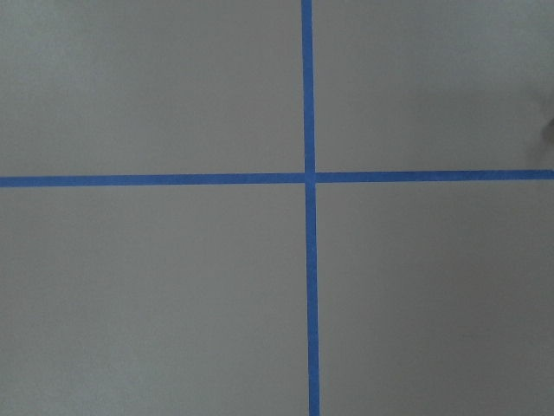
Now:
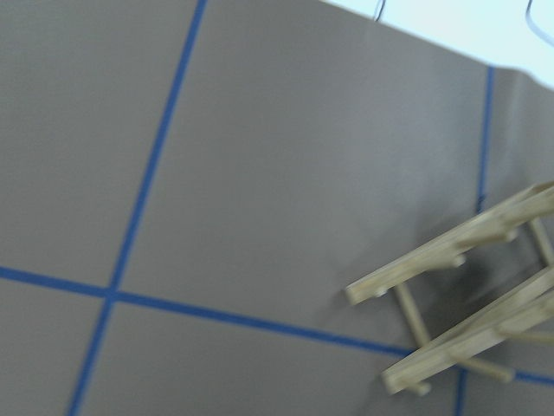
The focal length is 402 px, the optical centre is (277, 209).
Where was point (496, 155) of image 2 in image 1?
out of view
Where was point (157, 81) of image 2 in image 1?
out of view
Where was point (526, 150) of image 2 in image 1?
out of view
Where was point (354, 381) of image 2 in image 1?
out of view
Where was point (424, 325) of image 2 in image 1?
out of view
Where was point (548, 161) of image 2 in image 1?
out of view
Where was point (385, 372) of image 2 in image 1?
out of view
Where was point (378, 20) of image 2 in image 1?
out of view
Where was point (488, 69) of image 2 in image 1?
out of view
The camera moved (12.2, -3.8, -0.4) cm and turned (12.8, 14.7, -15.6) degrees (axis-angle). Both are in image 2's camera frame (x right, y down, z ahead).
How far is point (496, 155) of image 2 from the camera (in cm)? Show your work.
In image 1: out of view, so can't triangulate
Depth by eye ~ 56.8 cm
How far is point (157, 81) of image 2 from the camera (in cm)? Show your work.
In image 1: out of view, so can't triangulate
Depth by eye ~ 44.6 cm
